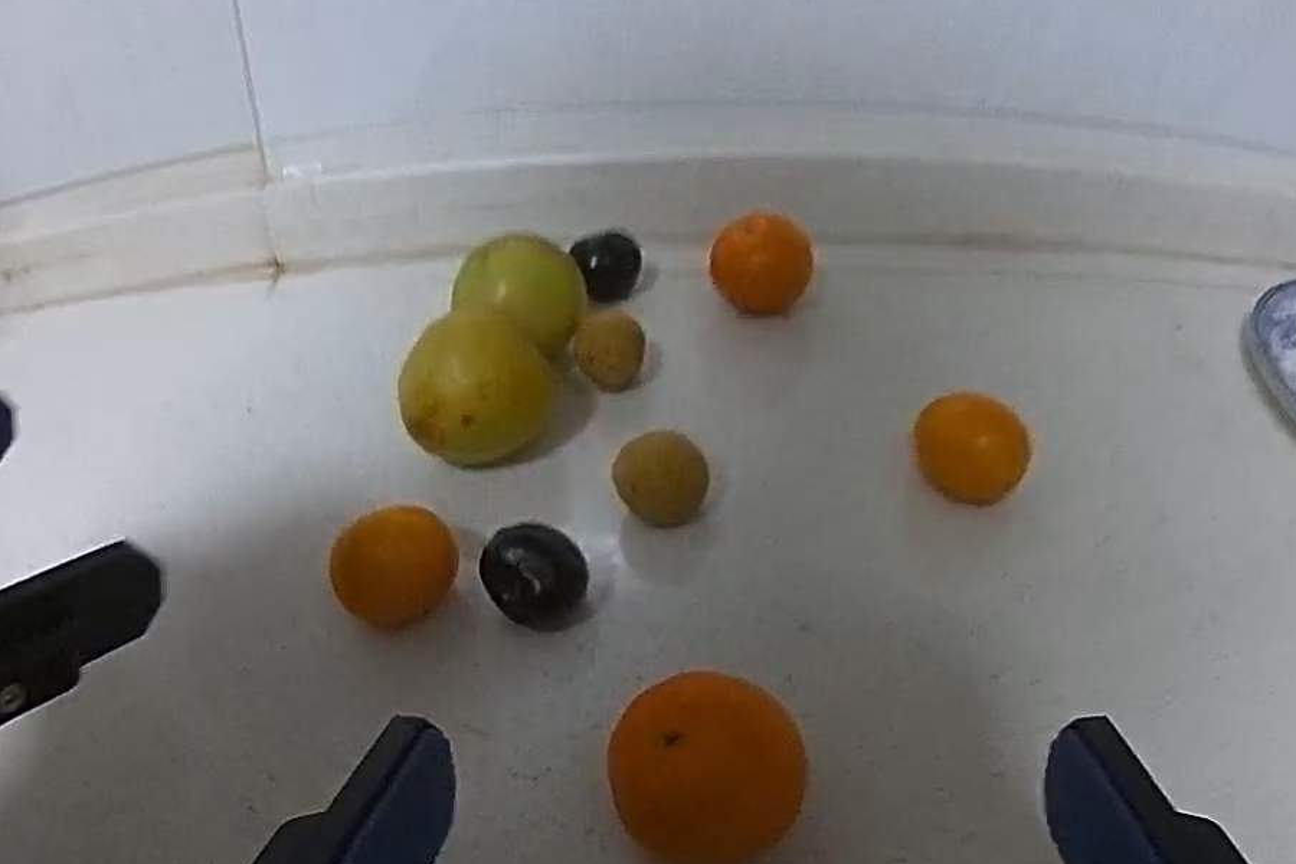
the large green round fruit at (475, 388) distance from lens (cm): 24
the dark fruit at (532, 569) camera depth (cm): 21
